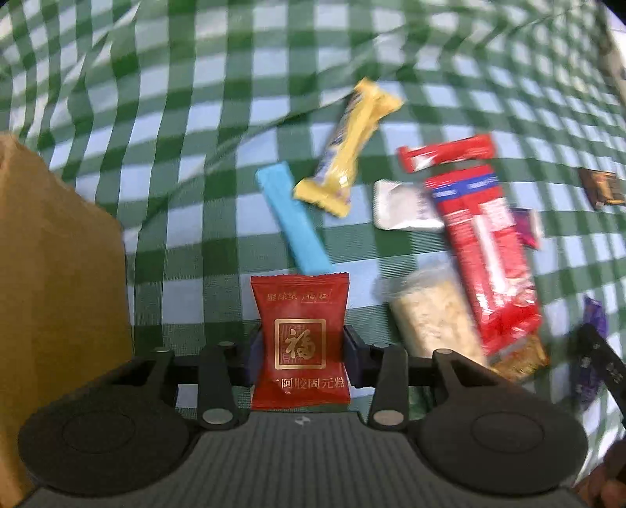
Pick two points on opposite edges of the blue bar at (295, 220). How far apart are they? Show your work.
Real span: about 2.2 cm
Opposite edges: (280, 228), (307, 215)
Apparent span = sqrt((307 - 280)^2 + (228 - 215)^2) = 30 px
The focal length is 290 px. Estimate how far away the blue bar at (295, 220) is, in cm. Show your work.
Depth = focal length * real span / apparent span = 290 * 2.2 / 30 = 21.3 cm
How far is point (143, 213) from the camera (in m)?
0.214
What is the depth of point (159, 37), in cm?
18.7
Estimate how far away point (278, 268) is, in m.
0.200
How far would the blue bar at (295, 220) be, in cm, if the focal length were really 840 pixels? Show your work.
Depth = focal length * real span / apparent span = 840 * 2.2 / 30 = 61.6 cm
